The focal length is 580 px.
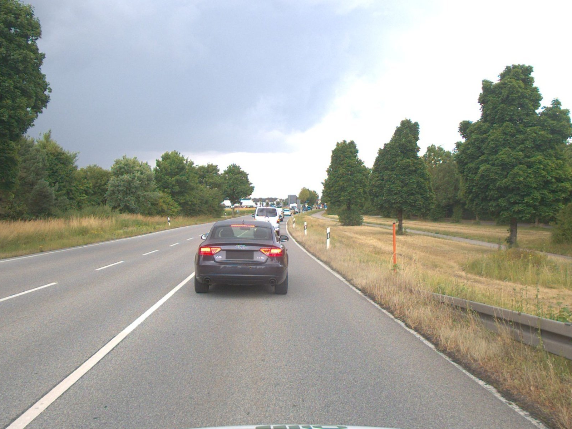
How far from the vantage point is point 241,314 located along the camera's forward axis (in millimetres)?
8979

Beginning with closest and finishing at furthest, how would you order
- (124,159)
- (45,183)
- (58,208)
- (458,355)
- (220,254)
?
1. (458,355)
2. (220,254)
3. (45,183)
4. (58,208)
5. (124,159)

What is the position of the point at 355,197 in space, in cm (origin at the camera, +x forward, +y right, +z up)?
(7214, 869, 199)

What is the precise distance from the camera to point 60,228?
113ft

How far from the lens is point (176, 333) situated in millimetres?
7463

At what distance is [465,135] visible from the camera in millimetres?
35921

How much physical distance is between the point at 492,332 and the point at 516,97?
29.1 metres

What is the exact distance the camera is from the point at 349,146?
74522 millimetres

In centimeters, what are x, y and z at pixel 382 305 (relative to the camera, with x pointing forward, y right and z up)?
(1016, 169, -152)

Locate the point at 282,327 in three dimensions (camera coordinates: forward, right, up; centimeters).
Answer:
(803, -5, -150)

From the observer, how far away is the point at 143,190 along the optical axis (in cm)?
6063

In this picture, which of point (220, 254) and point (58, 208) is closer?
point (220, 254)

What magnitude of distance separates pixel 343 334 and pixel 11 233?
2759 cm

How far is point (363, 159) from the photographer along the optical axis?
7389 cm

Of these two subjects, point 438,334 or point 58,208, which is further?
point 58,208

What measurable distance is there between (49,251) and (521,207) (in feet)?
79.0

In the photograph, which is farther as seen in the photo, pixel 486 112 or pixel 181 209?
pixel 181 209

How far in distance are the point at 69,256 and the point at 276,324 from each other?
14364 millimetres

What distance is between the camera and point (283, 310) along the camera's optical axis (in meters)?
9.39

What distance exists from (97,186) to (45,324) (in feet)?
199

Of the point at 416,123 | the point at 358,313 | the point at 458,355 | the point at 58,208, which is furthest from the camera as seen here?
the point at 416,123

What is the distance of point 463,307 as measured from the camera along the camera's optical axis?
310 inches

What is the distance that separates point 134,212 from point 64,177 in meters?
9.53
